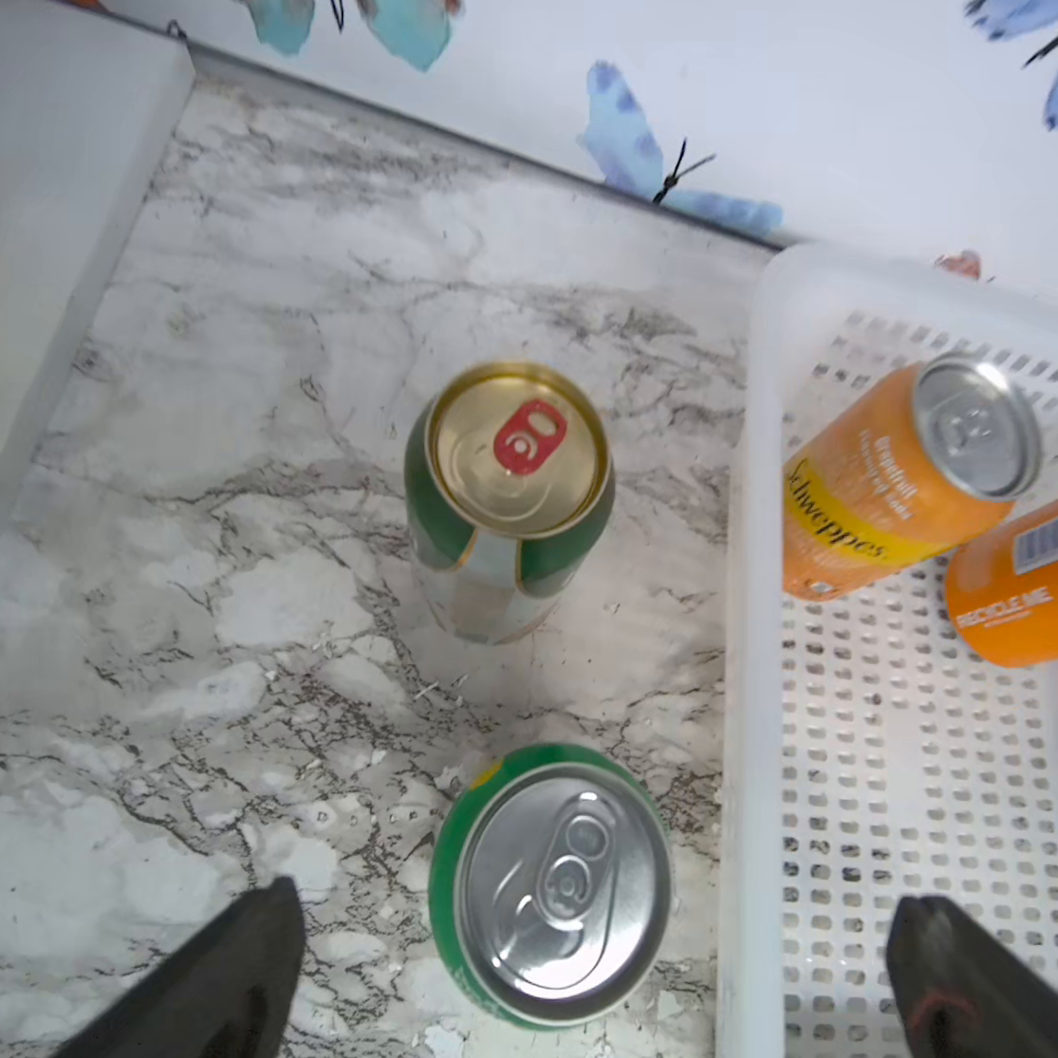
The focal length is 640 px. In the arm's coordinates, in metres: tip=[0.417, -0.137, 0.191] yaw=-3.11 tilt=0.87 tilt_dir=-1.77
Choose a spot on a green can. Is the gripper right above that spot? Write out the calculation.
Green can: at (552, 887)
Spot straight below the gripper: (526, 887)
Error right in the image ≈ 0.006 m
Error up in the image ≈ 0.000 m
Image right, in the arm's axes = (cos(yaw), sin(yaw)) = (cos(-3.11), sin(-3.11)) = (-1.000, -0.032)
Image up, in the arm's axes = (-sin(yaw), cos(yaw)) = (0.032, -1.000)
Move = error right × image right + error up × image up = 0.006 × (-1.000, -0.032) + 0.000 × (0.032, -1.000) = (-0.006, 0.000) m
New position = tip + move = (0.417, -0.137) + (-0.006, 0.000) = (0.411, -0.137) m
Length of the move = √((-0.006)² + 0.000²) = 0.006 m
Lined up (within 0.02 m)? 0.006 < 0.02, so yes
